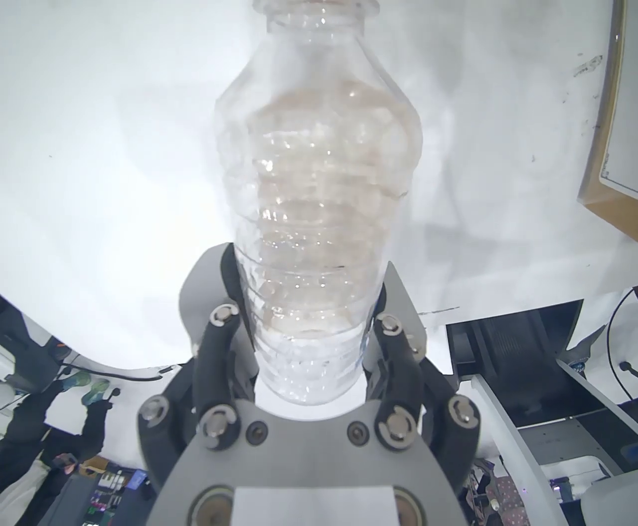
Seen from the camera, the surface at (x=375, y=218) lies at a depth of 7.5 centimeters.
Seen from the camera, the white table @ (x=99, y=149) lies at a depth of 11.1 centimeters.
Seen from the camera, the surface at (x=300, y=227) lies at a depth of 7.0 centimeters.
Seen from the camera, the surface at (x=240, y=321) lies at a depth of 8.7 centimeters.
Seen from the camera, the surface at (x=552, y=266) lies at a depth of 14.1 centimeters.
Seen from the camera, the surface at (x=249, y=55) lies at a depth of 8.7 centimeters.
